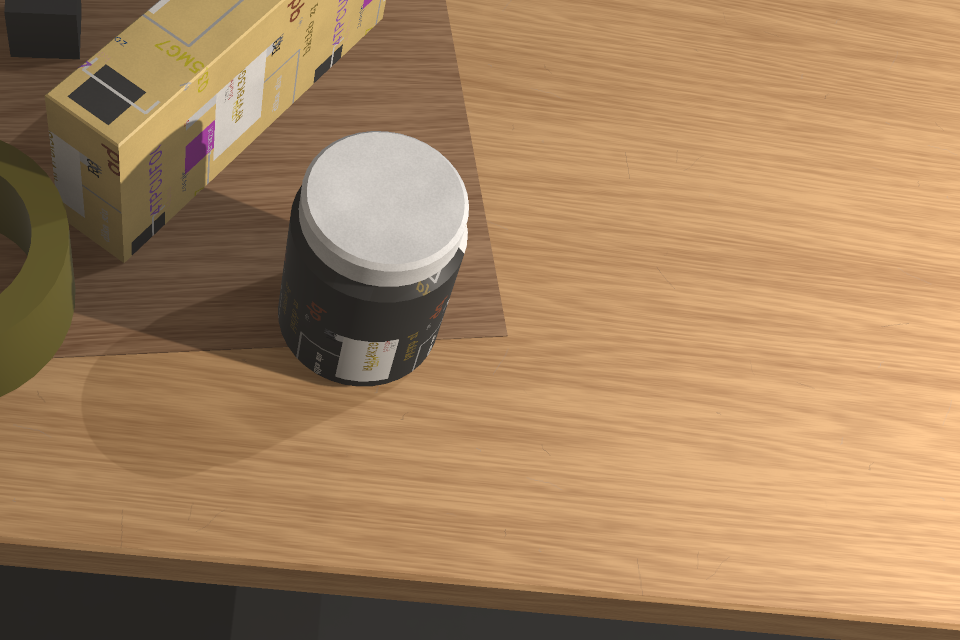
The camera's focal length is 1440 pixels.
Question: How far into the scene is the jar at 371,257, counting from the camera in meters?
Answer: About 0.529 m.

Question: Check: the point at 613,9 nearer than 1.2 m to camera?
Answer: yes

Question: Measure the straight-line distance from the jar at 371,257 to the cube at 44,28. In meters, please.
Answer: Somewhere around 0.223 m.

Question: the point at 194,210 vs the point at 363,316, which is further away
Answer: The more distant is the point at 194,210.

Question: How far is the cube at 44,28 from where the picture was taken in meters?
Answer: 0.646 m or so.

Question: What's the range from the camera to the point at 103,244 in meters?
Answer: About 0.616 m from the camera.

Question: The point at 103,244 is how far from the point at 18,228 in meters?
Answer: Somewhere around 0.036 m.

